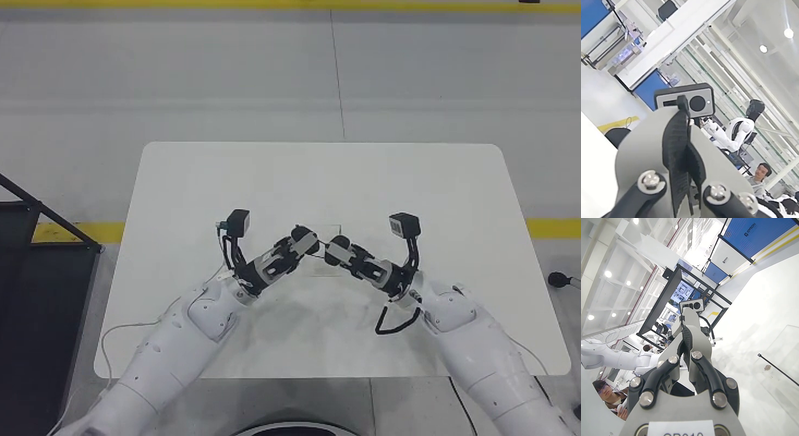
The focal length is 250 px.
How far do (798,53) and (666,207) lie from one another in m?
5.46

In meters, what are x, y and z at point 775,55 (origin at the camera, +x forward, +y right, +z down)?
(5.653, 1.922, -1.196)

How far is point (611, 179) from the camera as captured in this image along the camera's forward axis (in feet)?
1.61

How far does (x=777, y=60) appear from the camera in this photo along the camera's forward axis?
18.595ft

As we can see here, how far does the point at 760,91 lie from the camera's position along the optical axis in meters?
5.99

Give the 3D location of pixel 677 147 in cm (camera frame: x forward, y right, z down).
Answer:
(11.5, -0.6, 1.8)

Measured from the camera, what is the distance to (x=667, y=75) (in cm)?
610.7

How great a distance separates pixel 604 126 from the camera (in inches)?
121.92

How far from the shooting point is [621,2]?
16.288ft

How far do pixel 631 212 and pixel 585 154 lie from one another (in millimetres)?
452

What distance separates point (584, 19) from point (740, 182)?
4.42 metres

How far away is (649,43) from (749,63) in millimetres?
2654

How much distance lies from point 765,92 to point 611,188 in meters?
5.85

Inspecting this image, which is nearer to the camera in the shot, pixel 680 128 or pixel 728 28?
pixel 680 128

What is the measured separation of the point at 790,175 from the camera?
565.8 centimetres

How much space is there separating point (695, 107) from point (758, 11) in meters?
5.29

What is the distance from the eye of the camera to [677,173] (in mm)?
114

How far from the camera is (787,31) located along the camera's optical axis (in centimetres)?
475.8

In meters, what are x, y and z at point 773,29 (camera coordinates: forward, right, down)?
(5.018, 1.657, -1.569)
